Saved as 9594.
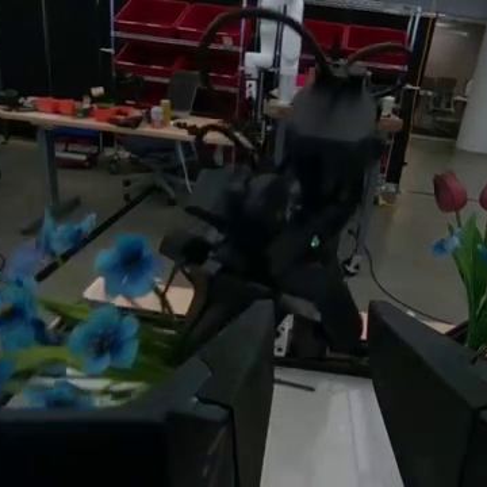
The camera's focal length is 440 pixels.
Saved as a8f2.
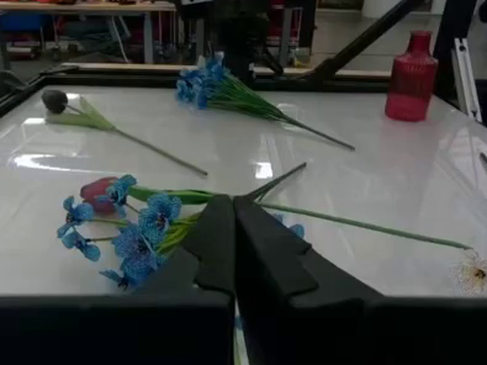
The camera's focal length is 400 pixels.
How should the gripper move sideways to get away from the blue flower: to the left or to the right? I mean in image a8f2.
right

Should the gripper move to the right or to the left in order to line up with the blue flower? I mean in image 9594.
left

